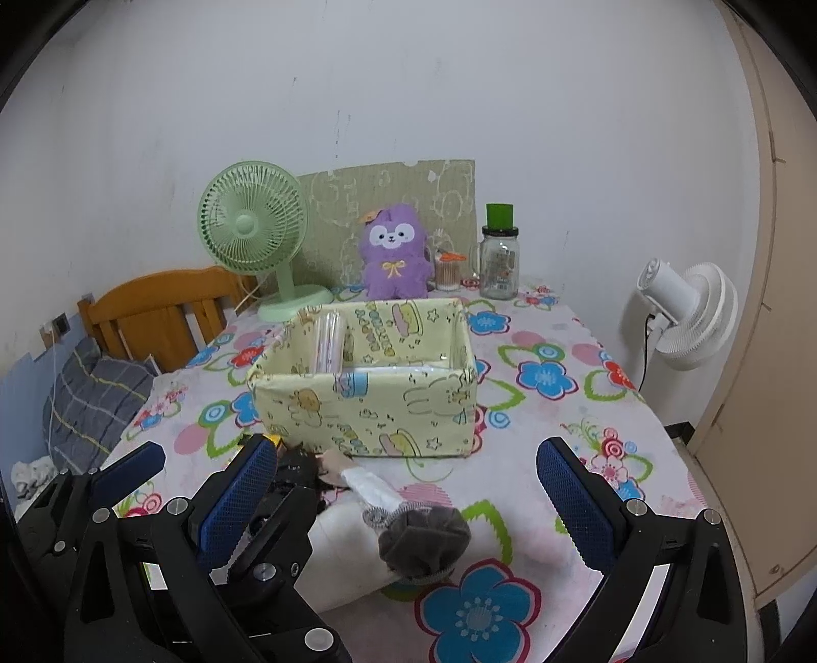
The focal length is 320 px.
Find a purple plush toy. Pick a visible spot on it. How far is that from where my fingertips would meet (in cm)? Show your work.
Where the fingertips would meet: at (408, 435), depth ≈ 12.9 cm
Purple plush toy: at (398, 270), depth ≈ 58.6 cm
Ahead = object depth - fingertip depth = 58.6 - 12.9 = 45.7 cm
Right of the fingertips ≈ -1.5 cm
Down from the fingertips ≈ -18.6 cm
Total distance = √(ahead² + right² + down²) = √(45.7² + (-1.5)² + (-18.6)²) = 49.4 cm
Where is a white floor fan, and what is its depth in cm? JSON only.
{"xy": [676, 334], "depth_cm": 53.4}
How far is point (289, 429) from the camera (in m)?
0.27
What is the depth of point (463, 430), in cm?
25.7
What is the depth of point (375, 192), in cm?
63.5
